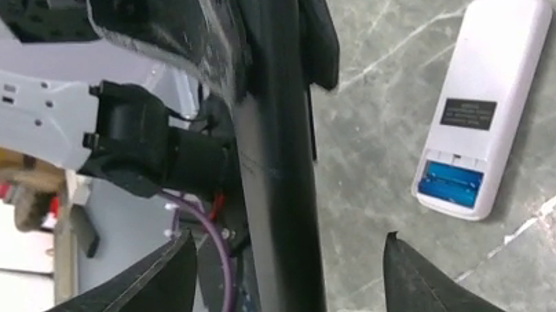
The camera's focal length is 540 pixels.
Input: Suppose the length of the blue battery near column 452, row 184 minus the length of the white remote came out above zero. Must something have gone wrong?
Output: yes
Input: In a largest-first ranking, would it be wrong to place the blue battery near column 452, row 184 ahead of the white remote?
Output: yes
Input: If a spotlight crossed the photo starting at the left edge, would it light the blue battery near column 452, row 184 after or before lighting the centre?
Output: after
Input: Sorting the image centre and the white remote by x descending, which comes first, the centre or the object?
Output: the object
